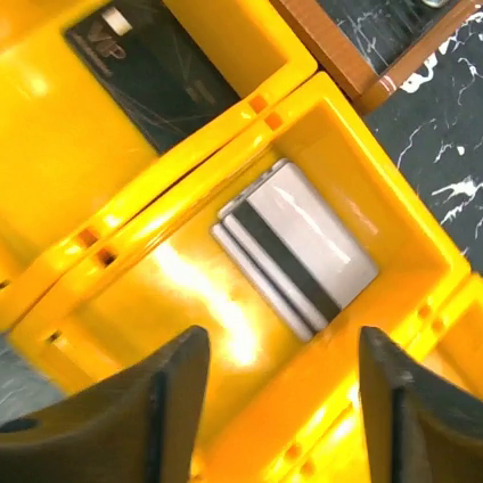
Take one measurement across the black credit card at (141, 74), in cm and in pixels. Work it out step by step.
Real size ≈ 5.4 cm
Endpoints: (113, 97), (189, 35)
Apparent size = √((189 − 113)² + (97 − 35)²) = 98 px
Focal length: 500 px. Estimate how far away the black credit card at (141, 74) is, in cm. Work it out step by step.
Distance = focal length × real size / apparent size = 500 × 5.4 / 98 = 27.6 cm
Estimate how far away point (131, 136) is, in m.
0.261
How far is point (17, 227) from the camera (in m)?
0.243
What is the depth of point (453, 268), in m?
0.238
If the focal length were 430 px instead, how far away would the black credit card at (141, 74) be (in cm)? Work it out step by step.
Distance = focal length × real size / apparent size = 430 × 5.4 / 98 = 23.7 cm
